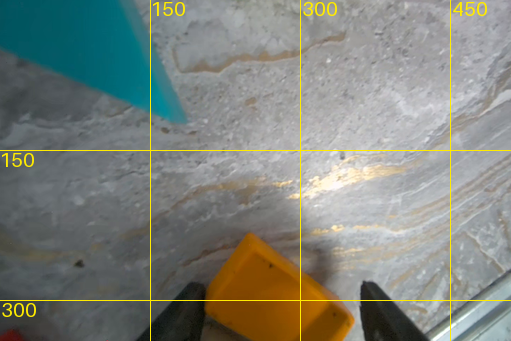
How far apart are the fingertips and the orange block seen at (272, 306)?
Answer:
0.010 m
